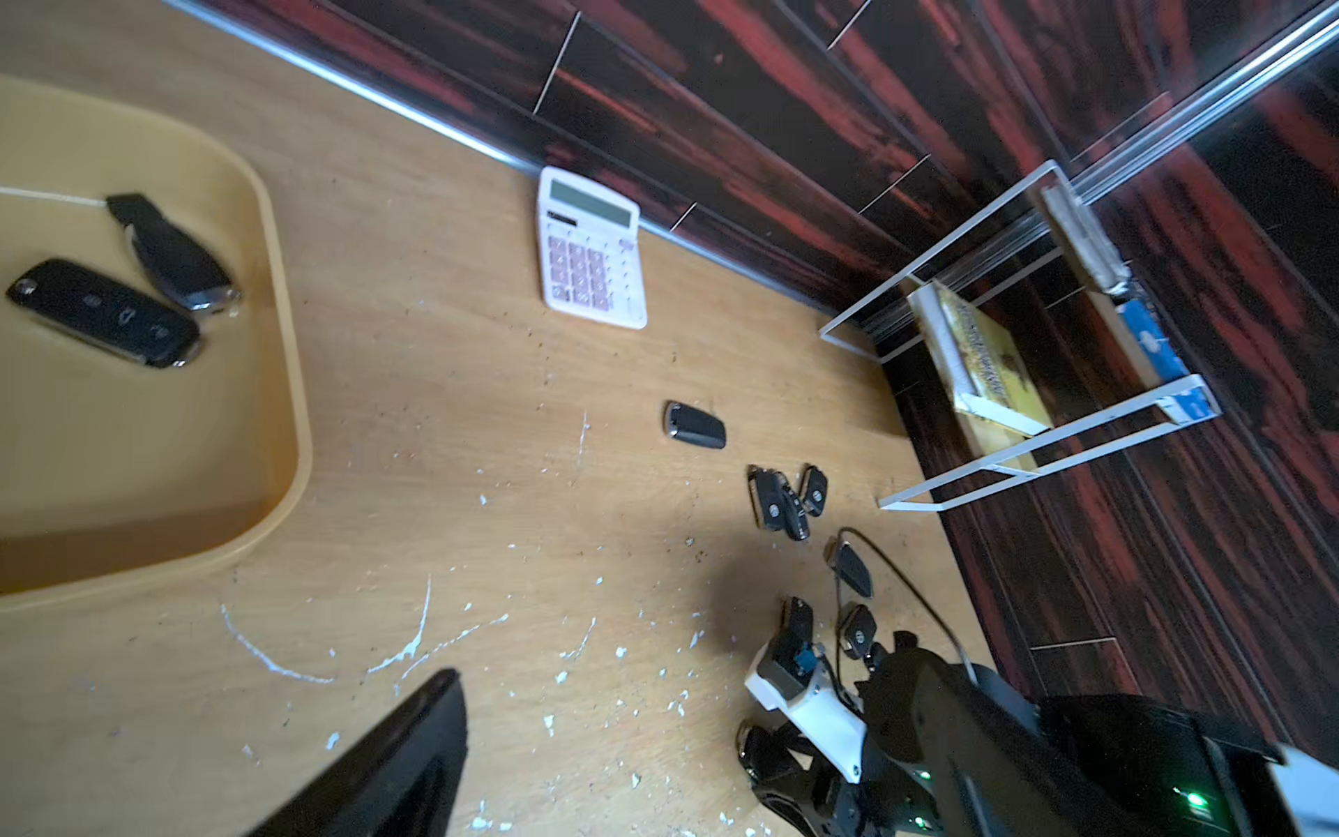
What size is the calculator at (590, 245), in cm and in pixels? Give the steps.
Physical size ≈ 15.2 cm
Edges: (585, 178), (596, 320)
Size in pixels = √((596 − 585)² + (320 − 178)²) = 142 px
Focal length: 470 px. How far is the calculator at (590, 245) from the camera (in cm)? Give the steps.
Depth = focal length × physical size ÷ size in pixels = 470 × 15.2 ÷ 142 = 50.3 cm
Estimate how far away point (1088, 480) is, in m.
0.685
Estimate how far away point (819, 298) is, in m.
0.870
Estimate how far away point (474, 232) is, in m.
0.448
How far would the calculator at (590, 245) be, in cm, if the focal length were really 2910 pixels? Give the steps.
Depth = focal length × physical size ÷ size in pixels = 2910 × 15.2 ÷ 142 = 311.5 cm
